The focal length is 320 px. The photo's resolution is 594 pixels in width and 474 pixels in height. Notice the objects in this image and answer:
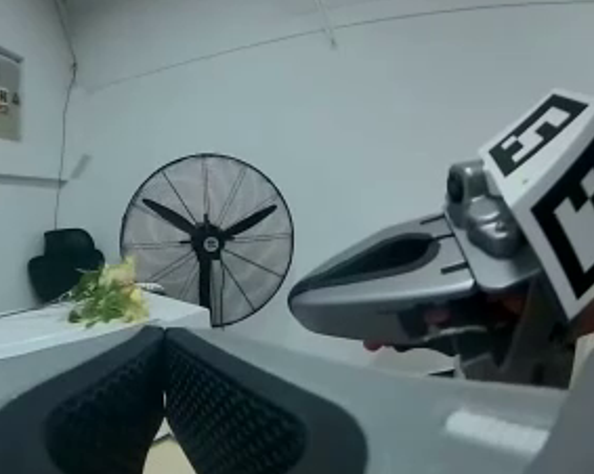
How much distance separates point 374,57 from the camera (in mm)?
1810

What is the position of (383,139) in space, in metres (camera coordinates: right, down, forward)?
(0.511, -0.535, 1.860)

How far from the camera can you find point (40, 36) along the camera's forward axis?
51.53 inches

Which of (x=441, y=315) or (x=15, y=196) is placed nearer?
(x=441, y=315)

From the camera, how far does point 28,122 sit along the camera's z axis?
1278 mm

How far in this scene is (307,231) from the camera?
1.885 metres

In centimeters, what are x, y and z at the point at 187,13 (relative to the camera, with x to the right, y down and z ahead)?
(-60.8, -146.5, 167.6)

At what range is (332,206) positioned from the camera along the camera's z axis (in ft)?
6.166

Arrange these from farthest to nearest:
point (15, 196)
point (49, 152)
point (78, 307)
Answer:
point (49, 152) → point (15, 196) → point (78, 307)

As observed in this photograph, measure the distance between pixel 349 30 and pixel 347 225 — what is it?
1.165m

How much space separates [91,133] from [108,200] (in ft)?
1.631

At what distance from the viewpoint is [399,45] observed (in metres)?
1.813

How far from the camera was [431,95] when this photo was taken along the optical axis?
185.8 centimetres

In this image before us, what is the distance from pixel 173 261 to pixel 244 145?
834 millimetres

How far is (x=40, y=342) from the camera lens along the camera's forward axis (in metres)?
0.371

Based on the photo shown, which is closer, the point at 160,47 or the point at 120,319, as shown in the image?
the point at 120,319

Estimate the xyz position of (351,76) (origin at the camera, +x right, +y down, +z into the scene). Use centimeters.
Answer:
(37.0, -91.4, 181.2)

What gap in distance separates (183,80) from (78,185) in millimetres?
1019

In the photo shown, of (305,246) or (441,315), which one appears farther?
(305,246)

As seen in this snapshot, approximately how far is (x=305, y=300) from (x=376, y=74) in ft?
6.425

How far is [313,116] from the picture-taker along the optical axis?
1819mm

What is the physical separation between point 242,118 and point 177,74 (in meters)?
0.524

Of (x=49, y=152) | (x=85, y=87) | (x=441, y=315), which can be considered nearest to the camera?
(x=441, y=315)
